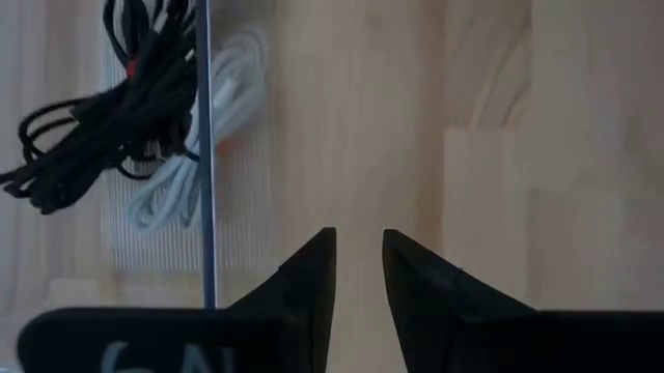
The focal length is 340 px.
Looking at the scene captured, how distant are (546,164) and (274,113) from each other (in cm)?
16.3

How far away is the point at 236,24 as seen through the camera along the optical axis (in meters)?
0.217

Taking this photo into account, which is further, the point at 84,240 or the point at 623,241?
the point at 84,240

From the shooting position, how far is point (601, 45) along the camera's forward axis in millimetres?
183

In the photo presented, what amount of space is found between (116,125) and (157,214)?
2.62 inches

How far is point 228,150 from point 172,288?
3.95 inches

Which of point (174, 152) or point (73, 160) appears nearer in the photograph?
point (73, 160)

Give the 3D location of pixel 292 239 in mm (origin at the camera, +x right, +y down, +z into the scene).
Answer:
(-27, 32, 211)

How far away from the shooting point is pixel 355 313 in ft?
0.671

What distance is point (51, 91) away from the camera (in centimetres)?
24.0

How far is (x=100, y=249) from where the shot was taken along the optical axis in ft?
0.766

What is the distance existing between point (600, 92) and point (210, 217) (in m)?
0.242

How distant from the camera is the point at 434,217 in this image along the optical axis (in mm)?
197

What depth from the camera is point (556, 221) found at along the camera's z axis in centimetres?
18.7

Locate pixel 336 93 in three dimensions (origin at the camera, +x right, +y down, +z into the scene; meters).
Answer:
(0.001, -0.059, 0.206)

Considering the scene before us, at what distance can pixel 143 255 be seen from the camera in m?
0.228

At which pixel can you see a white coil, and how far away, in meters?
(223, 93), 0.218 meters

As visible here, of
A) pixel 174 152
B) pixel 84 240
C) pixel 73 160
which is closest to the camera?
pixel 73 160

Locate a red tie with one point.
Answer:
[131,68]
